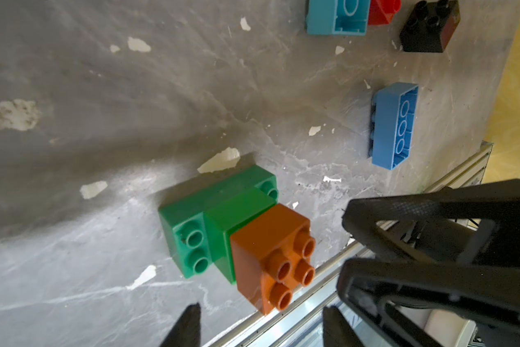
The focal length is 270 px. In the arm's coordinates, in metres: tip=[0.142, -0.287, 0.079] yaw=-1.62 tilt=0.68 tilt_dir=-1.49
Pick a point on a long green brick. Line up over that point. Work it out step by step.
Long green brick: pixel (183, 221)
Spot straight below the gripper: (193, 248)
Offset right in the picture ≈ -0.002 m
Offset up in the picture ≈ 0.013 m
Picture right, in the arm's axes = (cos(yaw), sin(yaw)) = (cos(-1.62), sin(-1.62)) = (-0.049, -0.999)
Picture up, in the arm's axes = (-sin(yaw), cos(yaw)) = (0.999, -0.049)
Move = offset right × picture right + offset up × picture up = -0.002 × (-0.049, -0.999) + 0.013 × (0.999, -0.049) = (0.013, 0.001) m
Target = tip + move = (0.142, -0.287) + (0.013, 0.001) = (0.155, -0.286) m
Length of the move = √(0.013² + 0.001²) = 0.013 m
Already lined up (within 0.02 m)? 0.013 < 0.02, so yes
